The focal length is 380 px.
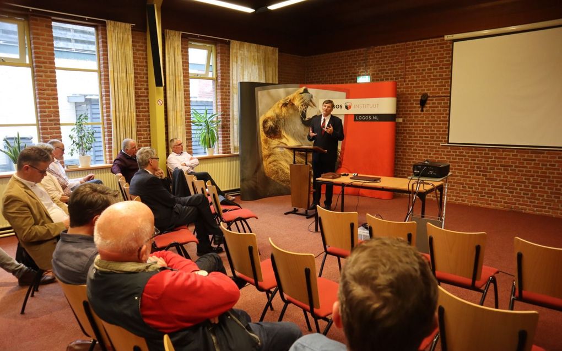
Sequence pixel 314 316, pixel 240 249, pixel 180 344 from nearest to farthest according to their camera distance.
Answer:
pixel 180 344 → pixel 314 316 → pixel 240 249

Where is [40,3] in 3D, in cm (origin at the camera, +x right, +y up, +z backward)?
(-354, 253, -552)

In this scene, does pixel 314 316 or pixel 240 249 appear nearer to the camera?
pixel 314 316

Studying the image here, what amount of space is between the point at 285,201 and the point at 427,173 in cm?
329

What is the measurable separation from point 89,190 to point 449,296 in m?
1.99

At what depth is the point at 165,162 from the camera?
22.8 feet

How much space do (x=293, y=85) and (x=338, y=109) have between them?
1067mm

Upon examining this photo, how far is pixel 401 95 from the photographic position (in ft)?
25.5

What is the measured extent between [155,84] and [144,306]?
5787 mm

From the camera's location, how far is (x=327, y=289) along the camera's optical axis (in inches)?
99.0

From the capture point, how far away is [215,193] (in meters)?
4.34

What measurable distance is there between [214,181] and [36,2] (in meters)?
3.83

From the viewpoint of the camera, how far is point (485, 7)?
652 centimetres

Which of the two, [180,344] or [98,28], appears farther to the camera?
[98,28]

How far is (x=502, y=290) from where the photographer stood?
352cm

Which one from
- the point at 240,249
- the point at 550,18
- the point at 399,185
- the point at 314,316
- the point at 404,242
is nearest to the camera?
the point at 404,242

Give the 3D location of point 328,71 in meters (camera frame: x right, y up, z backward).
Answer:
(1.15, 2.51, -9.05)

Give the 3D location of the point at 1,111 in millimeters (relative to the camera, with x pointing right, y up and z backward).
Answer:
(-4082, 935, -5488)

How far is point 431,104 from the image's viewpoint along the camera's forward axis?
734 centimetres

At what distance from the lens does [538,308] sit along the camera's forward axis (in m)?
3.14

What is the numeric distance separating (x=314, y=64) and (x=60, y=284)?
329 inches

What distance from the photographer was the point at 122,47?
6.34 meters

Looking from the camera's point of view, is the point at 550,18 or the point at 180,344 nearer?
the point at 180,344
